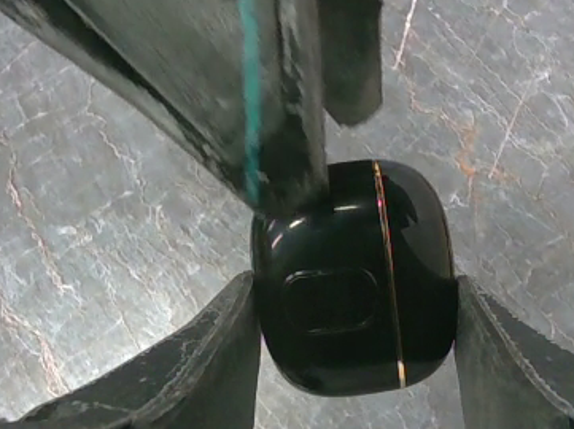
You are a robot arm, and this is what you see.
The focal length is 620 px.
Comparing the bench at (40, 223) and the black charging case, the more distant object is the bench.
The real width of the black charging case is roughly 43 mm.
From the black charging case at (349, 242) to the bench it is 264 mm.
